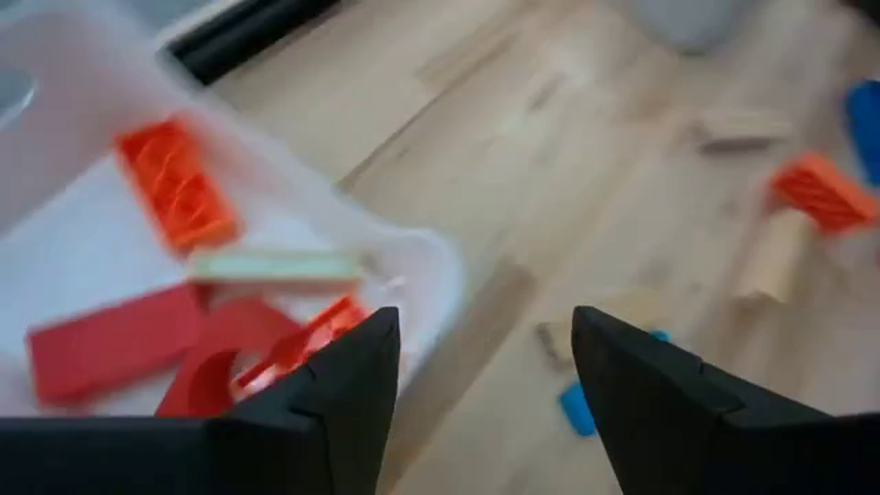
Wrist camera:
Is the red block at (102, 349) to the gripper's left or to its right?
Left
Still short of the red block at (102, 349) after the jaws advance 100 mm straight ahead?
No
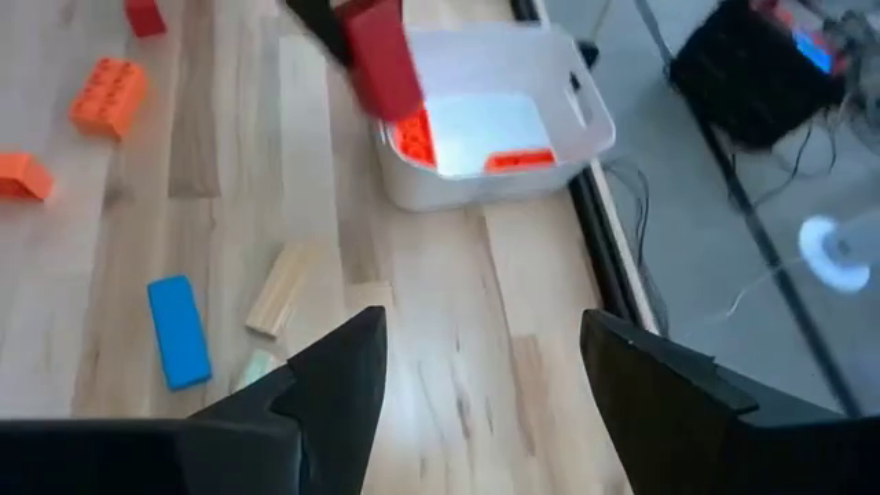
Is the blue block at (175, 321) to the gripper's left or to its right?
Left
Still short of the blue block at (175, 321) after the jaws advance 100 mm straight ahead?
Yes
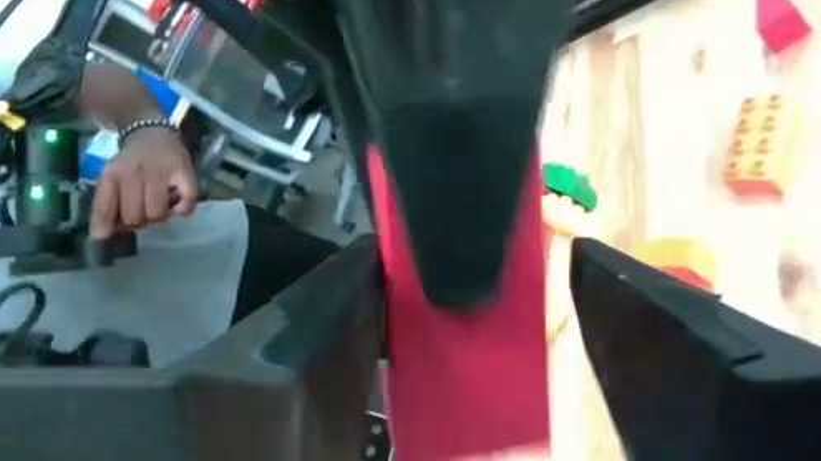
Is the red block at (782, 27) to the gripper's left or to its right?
Right
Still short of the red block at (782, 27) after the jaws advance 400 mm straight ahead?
No
